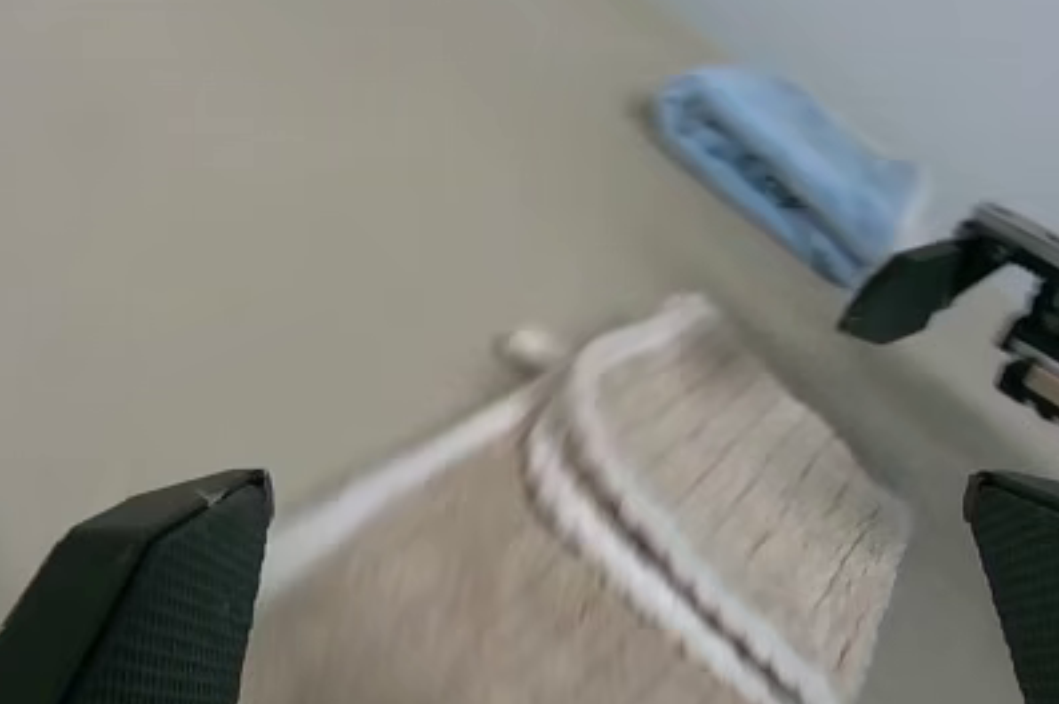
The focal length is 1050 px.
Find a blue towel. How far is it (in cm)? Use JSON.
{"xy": [750, 134], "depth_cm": 55.7}
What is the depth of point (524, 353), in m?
0.317
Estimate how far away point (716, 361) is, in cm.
38.7
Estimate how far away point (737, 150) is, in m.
0.567
